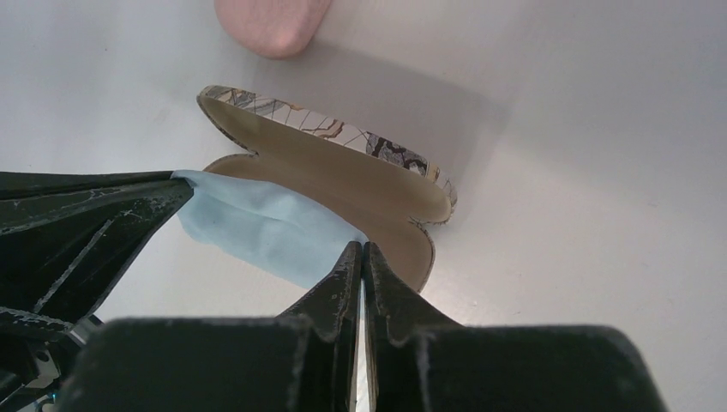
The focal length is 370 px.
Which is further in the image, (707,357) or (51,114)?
(51,114)

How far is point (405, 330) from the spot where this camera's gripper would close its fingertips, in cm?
8.1

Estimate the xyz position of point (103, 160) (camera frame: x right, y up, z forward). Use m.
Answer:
(-0.233, 0.040, 0.322)

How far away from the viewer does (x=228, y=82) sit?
10.15 inches

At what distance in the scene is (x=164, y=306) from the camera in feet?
1.076

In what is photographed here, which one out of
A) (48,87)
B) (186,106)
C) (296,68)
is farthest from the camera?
(48,87)

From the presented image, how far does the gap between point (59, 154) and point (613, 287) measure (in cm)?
45.5

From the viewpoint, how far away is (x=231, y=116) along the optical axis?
8.53 inches

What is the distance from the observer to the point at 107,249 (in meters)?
0.171

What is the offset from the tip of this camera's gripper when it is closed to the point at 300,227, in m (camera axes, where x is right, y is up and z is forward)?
(-0.029, 0.008, 0.021)

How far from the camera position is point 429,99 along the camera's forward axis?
209 millimetres

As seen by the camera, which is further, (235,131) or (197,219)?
(235,131)

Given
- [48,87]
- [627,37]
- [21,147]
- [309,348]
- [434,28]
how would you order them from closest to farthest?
[309,348]
[627,37]
[434,28]
[48,87]
[21,147]

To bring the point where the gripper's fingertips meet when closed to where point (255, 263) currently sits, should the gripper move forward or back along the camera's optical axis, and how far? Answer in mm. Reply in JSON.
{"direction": "forward", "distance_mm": 54}

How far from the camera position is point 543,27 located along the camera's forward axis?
182 millimetres

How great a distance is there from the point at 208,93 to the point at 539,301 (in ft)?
0.715

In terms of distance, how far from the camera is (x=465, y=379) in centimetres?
3.1

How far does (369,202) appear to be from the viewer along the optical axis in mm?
223

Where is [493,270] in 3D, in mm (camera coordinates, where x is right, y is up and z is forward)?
(73, -37, 214)

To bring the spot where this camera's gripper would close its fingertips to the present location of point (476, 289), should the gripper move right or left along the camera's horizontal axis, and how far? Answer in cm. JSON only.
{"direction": "right", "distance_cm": 6.7}

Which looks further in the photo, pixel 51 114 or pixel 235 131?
pixel 51 114

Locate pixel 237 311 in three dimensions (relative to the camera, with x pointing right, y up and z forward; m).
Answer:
(-0.105, -0.084, 0.296)

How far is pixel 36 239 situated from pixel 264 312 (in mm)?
165

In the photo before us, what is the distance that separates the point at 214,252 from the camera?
29.2cm

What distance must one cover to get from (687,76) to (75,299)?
0.295 metres

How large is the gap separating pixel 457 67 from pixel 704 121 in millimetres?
115

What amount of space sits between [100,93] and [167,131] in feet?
0.262
